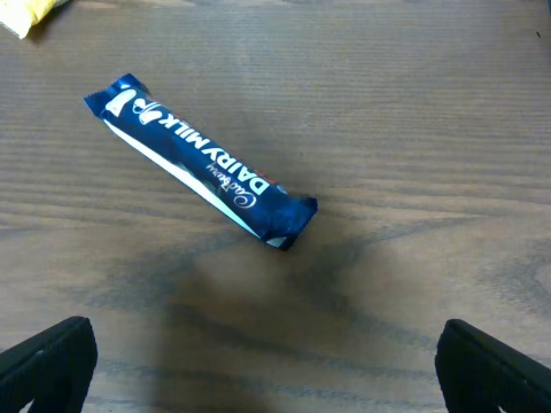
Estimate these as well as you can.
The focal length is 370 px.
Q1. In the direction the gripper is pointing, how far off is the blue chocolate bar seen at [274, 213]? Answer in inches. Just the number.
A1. 3.9

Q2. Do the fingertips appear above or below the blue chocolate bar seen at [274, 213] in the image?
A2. below

